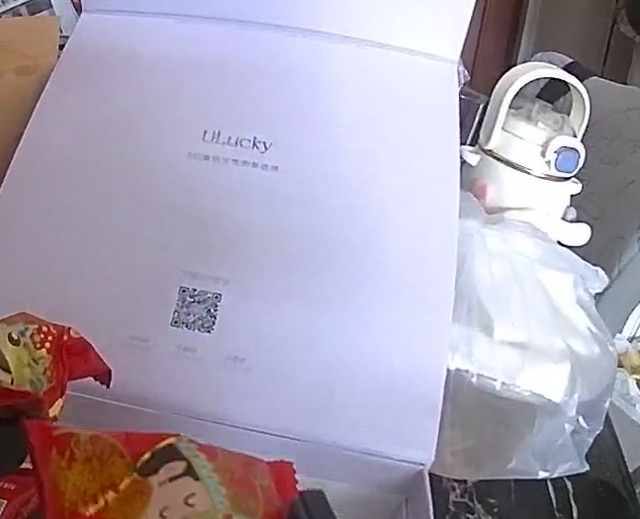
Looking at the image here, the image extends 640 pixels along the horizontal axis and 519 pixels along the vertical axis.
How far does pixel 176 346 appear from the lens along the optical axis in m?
0.250

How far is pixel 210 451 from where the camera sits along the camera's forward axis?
0.357 feet

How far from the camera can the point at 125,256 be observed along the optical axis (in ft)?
0.864

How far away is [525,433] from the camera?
0.916 ft

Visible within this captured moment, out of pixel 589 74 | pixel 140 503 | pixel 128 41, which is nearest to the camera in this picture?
pixel 140 503

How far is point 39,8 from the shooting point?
56.3 centimetres

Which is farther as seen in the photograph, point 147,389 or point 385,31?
point 385,31

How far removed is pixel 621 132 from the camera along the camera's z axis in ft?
2.101

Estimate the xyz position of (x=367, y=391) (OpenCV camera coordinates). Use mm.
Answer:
(21, 55, 252)

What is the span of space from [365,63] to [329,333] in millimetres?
159

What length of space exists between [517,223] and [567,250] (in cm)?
3.4

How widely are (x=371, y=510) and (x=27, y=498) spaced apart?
15.5 centimetres

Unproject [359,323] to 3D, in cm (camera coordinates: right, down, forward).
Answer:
(1.7, 2.7, 26.3)

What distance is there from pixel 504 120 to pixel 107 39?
293 millimetres

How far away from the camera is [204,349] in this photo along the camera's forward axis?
9.86 inches

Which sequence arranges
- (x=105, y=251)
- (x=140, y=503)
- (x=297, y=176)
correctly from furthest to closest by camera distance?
(x=297, y=176) → (x=105, y=251) → (x=140, y=503)

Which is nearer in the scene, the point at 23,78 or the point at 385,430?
the point at 385,430

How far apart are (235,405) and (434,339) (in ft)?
0.301

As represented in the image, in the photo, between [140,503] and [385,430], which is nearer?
[140,503]

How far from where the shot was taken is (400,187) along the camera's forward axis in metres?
0.295

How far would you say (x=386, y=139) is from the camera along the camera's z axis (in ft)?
1.007

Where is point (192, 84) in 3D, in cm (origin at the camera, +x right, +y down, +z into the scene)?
(-6.4, -9.4, 31.0)
